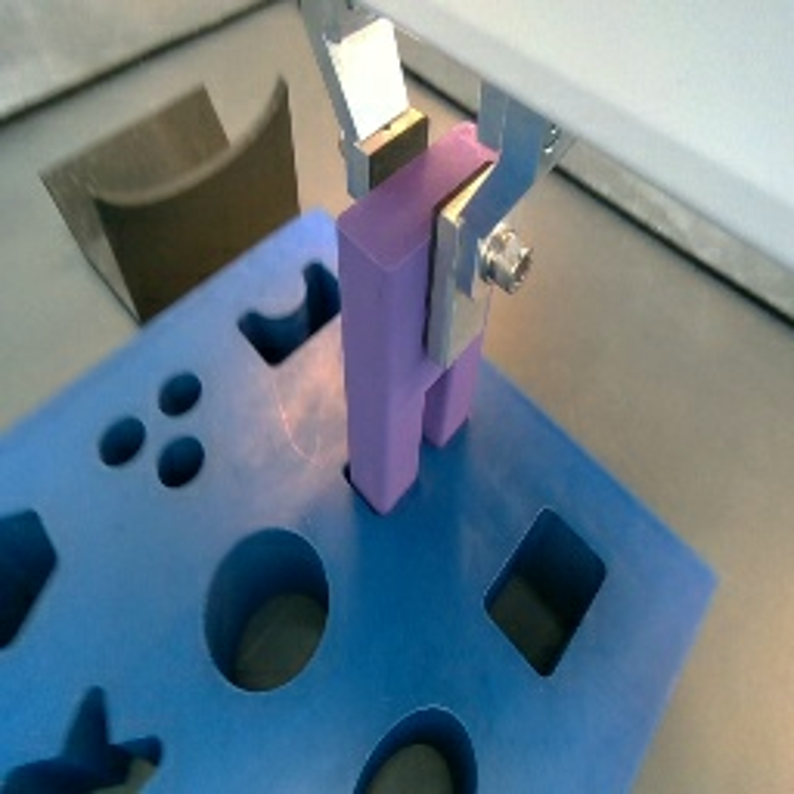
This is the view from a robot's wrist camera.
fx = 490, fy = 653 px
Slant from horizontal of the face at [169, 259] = 89 degrees
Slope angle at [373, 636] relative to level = 1 degree
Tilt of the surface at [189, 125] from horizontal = 54 degrees
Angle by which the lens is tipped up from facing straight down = 37 degrees
